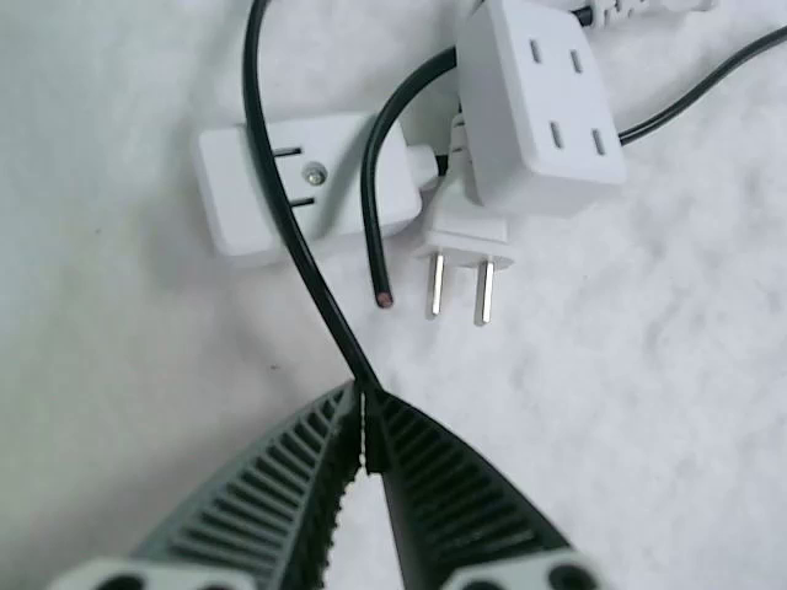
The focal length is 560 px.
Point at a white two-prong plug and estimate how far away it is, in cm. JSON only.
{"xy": [465, 236], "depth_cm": 12.8}
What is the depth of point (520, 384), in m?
0.138
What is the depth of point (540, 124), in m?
0.117
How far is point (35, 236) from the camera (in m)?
0.129
